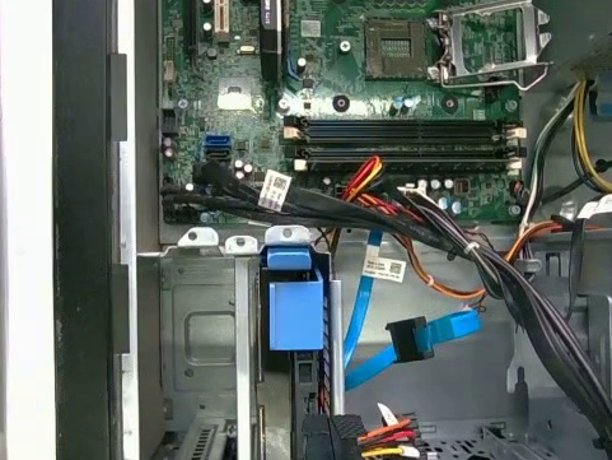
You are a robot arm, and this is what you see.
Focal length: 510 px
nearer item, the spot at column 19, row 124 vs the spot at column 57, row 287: The spot at column 57, row 287.
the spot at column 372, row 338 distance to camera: 14.0 inches.
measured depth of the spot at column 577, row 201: 14.1 inches.
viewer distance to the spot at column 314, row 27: 13.6 inches.
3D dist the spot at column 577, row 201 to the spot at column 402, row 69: 6.1 inches.
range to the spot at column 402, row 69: 13.6 inches.
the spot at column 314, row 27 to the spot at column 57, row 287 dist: 9.9 inches.
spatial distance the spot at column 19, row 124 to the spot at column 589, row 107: 15.9 inches.
